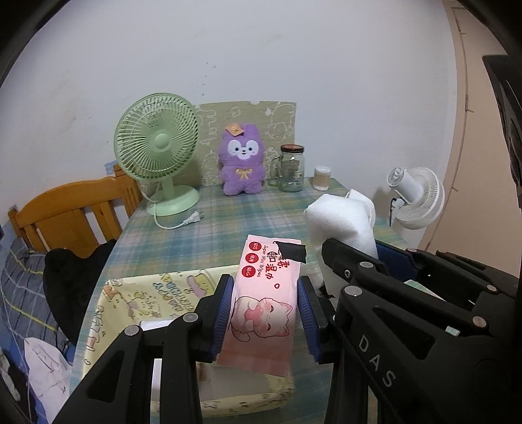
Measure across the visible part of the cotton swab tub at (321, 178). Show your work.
Physical span ≈ 8.2 cm
Edge pixels: (319, 191), (323, 166)
Span in the image = √((323 − 319)² + (191 − 166)²) = 25 px
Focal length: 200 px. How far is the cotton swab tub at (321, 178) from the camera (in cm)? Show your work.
Distance = focal length × physical span / span in the image = 200 × 8.2 / 25 = 65.6 cm
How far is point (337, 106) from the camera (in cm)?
59.7
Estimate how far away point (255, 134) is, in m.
0.573
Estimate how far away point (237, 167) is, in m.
0.561
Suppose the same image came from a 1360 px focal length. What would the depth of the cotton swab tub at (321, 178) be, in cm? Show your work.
Distance = focal length × physical span / span in the image = 1360 × 8.2 / 25 = 446.1 cm
